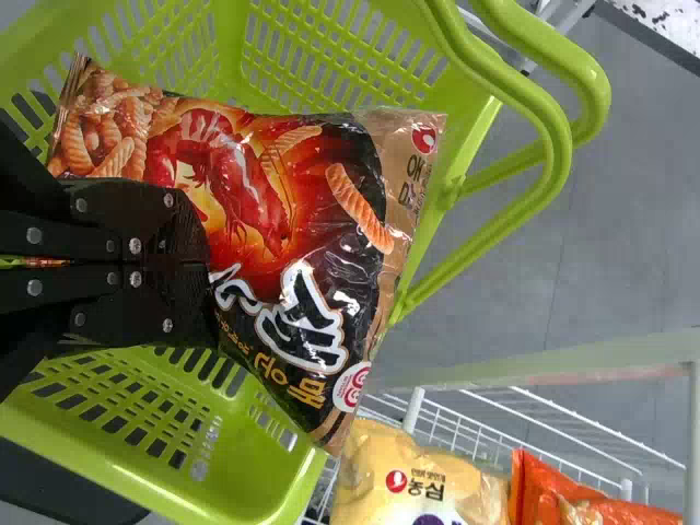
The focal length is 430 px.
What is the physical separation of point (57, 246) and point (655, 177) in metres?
1.98

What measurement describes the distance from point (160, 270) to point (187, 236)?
0.02 meters

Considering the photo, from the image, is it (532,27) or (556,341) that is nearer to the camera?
(532,27)

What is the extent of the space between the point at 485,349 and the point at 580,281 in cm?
43.3

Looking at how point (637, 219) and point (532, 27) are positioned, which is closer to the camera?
point (532, 27)

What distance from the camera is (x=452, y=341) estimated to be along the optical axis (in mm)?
1204

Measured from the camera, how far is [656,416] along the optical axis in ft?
4.35

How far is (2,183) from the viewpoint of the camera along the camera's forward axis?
9.7cm

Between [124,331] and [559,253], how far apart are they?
1.47 meters

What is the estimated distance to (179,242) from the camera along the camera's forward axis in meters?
0.15

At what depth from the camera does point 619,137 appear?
1.64m

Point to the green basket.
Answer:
(235, 439)

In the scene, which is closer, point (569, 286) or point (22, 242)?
point (22, 242)

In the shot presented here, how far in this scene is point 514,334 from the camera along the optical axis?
126.6cm

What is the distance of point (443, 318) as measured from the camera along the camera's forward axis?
3.992 ft

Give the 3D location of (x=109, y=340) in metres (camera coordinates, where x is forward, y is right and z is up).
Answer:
(0.121, -0.070, -0.023)

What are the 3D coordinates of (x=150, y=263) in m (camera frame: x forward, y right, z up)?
(0.138, -0.066, -0.001)

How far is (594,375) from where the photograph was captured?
0.714 ft
